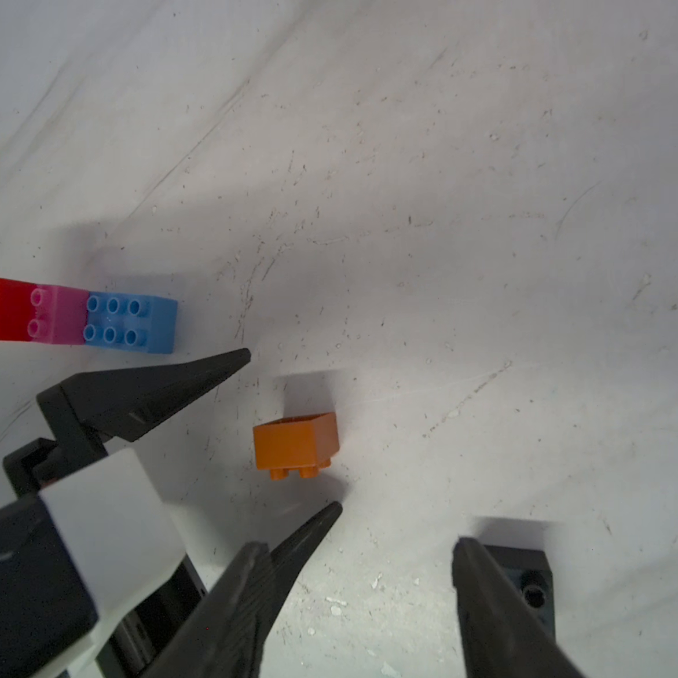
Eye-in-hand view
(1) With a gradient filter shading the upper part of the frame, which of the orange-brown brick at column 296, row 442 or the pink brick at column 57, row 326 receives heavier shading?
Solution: the pink brick
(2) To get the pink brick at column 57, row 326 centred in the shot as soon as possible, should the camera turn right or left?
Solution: left
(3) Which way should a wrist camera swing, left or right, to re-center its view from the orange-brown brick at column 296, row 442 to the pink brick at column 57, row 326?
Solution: left
